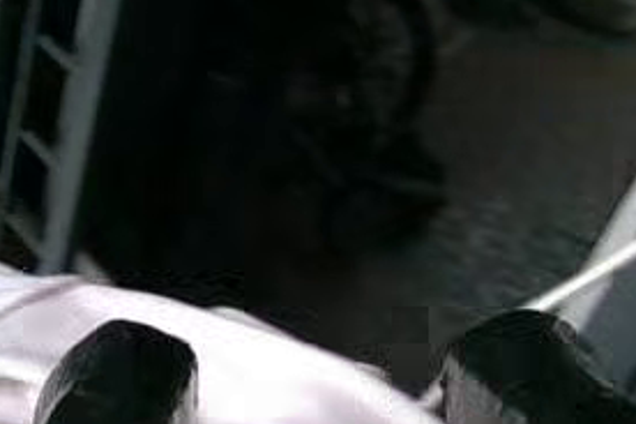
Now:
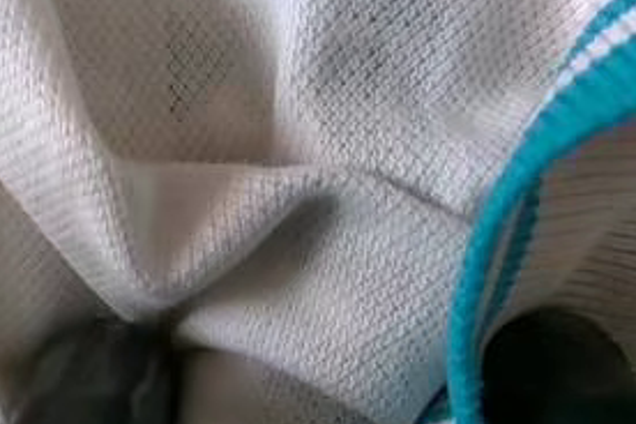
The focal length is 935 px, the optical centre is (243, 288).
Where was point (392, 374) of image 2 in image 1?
out of view
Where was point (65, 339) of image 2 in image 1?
out of view
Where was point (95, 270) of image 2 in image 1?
out of view
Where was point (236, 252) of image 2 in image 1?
out of view
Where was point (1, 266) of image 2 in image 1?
out of view
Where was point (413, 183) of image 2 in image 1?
out of view
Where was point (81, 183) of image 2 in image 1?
out of view
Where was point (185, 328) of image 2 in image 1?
out of view
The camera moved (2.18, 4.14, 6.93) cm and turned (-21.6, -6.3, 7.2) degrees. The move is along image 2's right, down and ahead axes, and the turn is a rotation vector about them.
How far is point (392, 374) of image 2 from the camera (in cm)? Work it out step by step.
Same point in image 1: out of view, so can't triangulate
Estimated depth ≈ 8.0 cm
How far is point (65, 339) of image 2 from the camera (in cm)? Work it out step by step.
Same point in image 1: out of view, so can't triangulate
Estimated depth ≈ 8.4 cm
